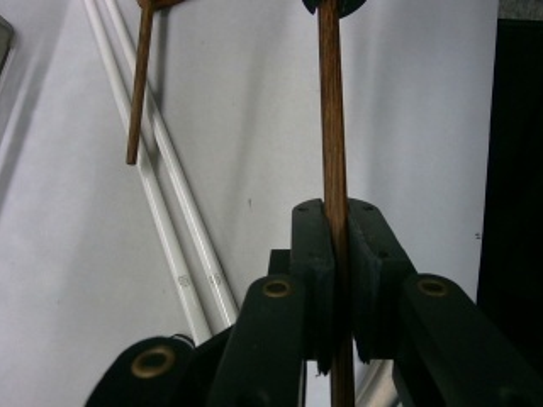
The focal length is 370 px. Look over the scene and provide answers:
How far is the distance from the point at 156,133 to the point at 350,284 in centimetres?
14.0

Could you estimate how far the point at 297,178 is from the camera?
181 mm

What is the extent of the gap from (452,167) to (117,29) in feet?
0.63

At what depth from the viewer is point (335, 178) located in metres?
0.10

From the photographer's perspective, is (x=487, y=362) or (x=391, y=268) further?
(x=391, y=268)

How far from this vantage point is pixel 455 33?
0.19m

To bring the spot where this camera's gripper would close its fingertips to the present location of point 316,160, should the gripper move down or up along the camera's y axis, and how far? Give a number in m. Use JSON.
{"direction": "up", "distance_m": 0.029}

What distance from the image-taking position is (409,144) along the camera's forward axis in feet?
0.58

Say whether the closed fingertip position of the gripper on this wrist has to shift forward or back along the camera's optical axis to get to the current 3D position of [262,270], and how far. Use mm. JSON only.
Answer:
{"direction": "forward", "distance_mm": 62}

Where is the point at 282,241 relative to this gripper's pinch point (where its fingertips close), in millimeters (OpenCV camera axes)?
(-13, 11, 64)

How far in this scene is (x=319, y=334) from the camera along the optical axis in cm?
7.7

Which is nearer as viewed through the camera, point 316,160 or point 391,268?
point 391,268

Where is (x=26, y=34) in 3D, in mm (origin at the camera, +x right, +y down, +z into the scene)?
(-137, -95, 217)

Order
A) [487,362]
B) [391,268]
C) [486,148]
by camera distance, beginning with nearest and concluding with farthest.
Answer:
[487,362] → [391,268] → [486,148]

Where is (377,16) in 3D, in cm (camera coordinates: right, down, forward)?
(5.7, -10.1, 19.4)

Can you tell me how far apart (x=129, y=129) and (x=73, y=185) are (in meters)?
0.04

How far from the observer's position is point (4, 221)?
19.6cm

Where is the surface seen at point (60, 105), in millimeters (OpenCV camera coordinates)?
(-112, -52, 206)

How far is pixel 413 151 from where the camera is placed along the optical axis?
0.579ft

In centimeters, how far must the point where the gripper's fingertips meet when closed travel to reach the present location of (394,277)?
3.9

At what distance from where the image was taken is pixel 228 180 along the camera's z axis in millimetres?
186

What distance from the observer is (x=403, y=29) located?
0.624 feet

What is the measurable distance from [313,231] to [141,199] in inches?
4.89

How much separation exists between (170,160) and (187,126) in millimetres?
20

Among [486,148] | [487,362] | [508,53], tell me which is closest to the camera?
[487,362]

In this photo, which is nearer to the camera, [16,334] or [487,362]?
[487,362]
